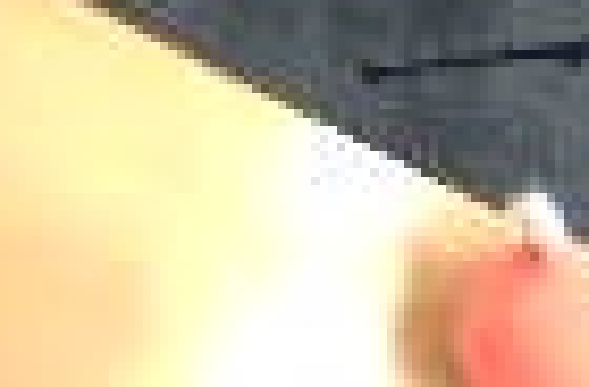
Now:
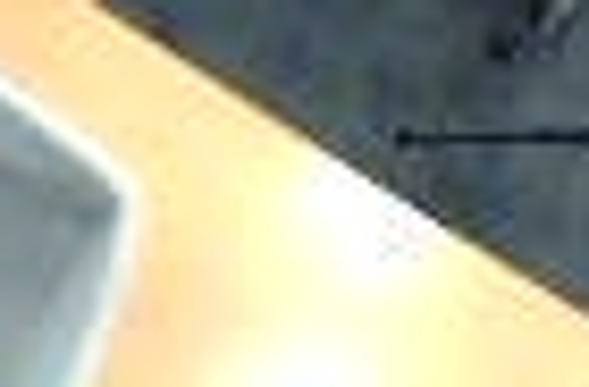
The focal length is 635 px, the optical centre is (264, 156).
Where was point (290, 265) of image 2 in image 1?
[165, 185]
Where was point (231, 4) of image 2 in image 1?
out of view
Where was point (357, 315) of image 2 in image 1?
[256, 241]
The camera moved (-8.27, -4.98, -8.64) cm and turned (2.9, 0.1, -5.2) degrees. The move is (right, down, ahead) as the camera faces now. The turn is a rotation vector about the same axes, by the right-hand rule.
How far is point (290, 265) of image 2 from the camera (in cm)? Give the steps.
In image 1: (165, 185)
Lens distortion: small
With the camera's turn undone = (165, 185) rotated by (-2.9, -0.1, 5.2) degrees = (160, 208)
Disparity in x = 160 - 290 = -130 px
Pixels from centre = 160 - 264 = -104 px
Depth = (focal length × move right - pixels from centre × move ahead) / disparity = (635 × (-8.27) - (-104) × (-8.64)) / (-130) = (-5251.45 - 898.56) / (-130) = -6150.01 / (-130) = 47.3 cm
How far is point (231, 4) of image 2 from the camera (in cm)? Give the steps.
In image 1: out of view, so can't triangulate
Estimated depth ≈ 136.5 cm
